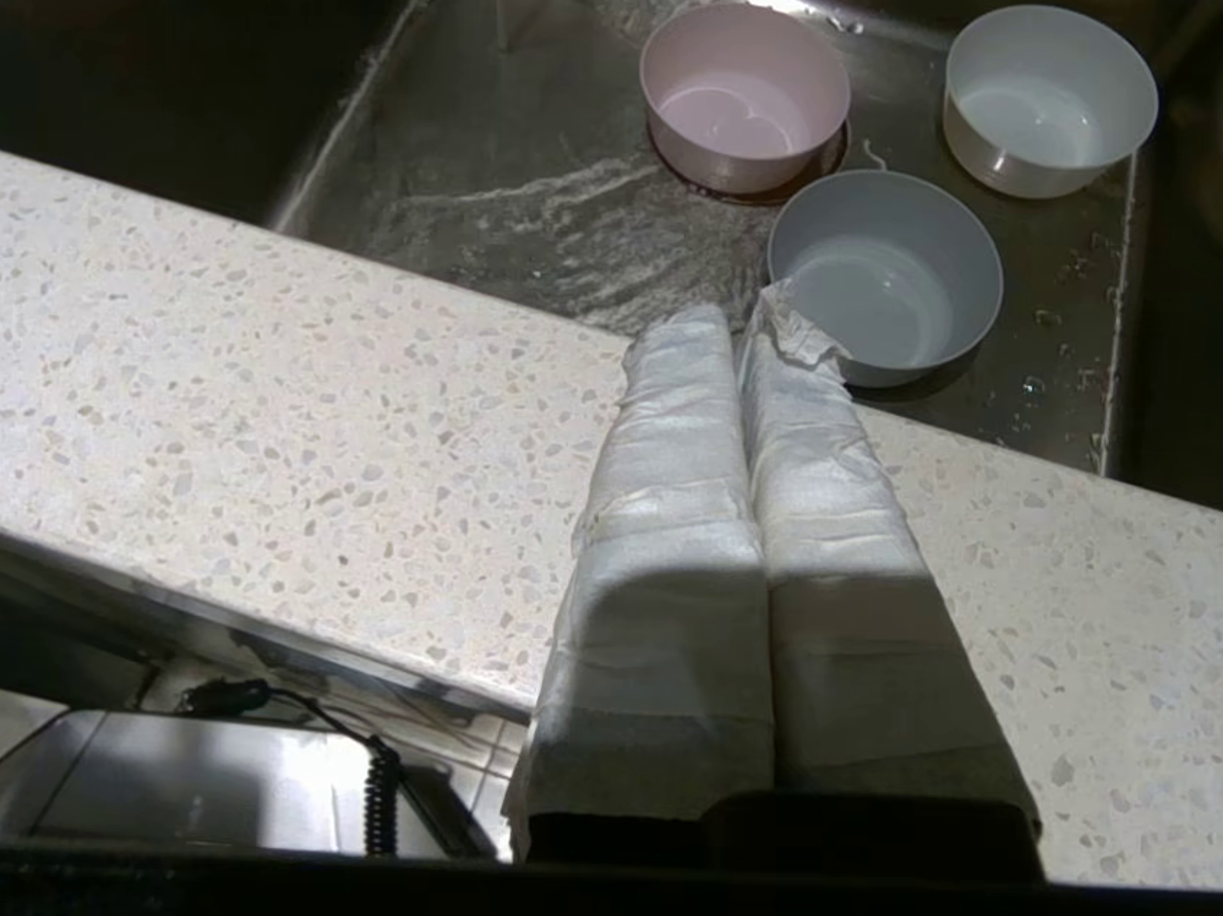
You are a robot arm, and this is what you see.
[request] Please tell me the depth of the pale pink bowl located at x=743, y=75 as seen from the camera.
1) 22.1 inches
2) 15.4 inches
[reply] 1
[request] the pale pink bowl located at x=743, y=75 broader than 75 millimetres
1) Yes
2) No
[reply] 1
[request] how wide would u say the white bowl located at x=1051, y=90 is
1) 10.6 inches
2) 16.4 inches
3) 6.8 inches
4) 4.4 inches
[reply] 4
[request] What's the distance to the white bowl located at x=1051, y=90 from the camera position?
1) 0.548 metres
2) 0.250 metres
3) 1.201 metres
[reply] 1
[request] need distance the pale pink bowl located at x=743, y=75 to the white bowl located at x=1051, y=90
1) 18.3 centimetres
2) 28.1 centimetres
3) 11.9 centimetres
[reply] 1
